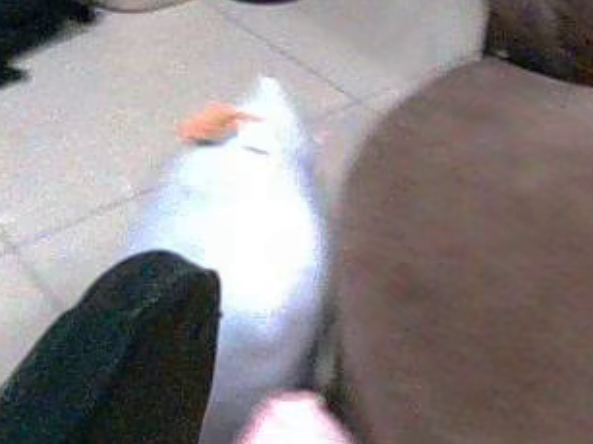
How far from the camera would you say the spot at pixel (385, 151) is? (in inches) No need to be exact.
It's about 20 in away.
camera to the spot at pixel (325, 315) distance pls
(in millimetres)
425 mm or so.
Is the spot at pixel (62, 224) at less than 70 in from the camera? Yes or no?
Yes
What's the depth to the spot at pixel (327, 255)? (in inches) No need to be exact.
The depth is 18 in.
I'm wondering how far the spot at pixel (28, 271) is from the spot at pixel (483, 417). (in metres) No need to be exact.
I'd say 0.71 m.
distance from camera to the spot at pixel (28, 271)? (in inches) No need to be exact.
Roughly 37 in.
